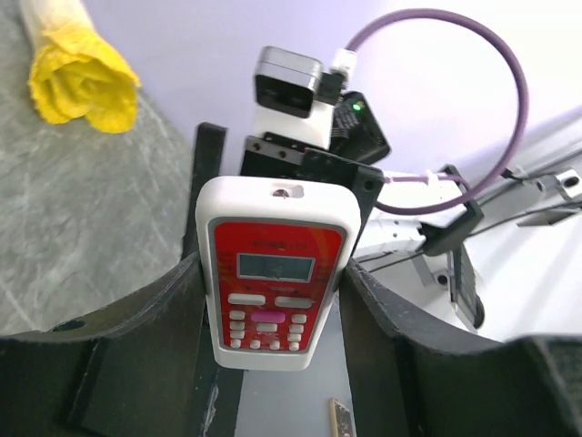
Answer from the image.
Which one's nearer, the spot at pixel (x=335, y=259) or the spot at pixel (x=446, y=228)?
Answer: Weighing the spot at pixel (x=335, y=259) against the spot at pixel (x=446, y=228) for camera distance, the nearer is the spot at pixel (x=335, y=259).
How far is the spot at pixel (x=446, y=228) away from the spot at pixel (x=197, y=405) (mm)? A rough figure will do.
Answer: The distance from the spot at pixel (x=446, y=228) to the spot at pixel (x=197, y=405) is 410 mm.
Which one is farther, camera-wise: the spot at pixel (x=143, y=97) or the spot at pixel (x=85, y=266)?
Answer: Of the spot at pixel (x=143, y=97) and the spot at pixel (x=85, y=266), the one with the larger depth is the spot at pixel (x=143, y=97).
